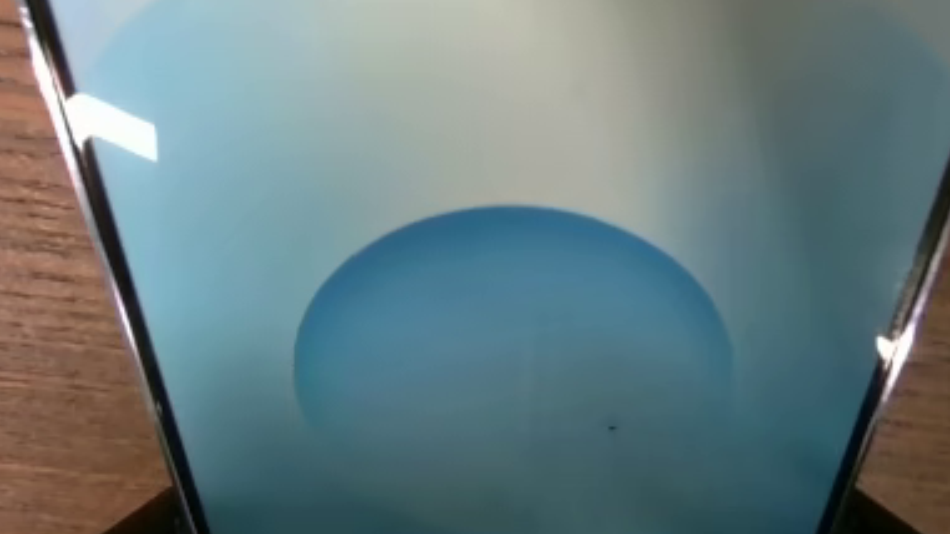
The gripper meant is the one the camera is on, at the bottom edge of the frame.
| the phone @ (522,113) vertical alignment error from the gripper's centerline, hand camera | Up 2.1 inches |
| the phone @ (522,113) range from camera | 2.6 inches |
